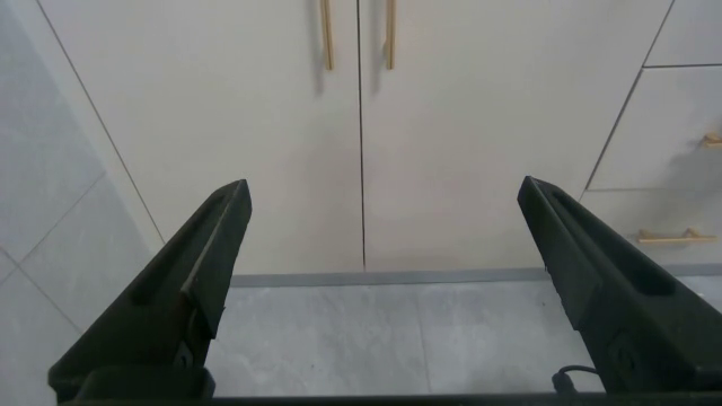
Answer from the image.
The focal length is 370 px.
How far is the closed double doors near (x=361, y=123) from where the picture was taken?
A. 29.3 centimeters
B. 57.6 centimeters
B.
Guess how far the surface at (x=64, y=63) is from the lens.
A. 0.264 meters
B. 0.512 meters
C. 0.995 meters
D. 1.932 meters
B.
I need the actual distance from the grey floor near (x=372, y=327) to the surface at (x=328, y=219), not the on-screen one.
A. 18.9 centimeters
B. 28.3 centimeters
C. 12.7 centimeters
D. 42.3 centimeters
B.
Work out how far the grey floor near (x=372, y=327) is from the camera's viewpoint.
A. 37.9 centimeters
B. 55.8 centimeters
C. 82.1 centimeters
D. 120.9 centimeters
C.
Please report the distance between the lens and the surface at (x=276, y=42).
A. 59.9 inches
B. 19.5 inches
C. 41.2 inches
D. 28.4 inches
B.
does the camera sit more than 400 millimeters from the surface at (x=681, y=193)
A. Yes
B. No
A.
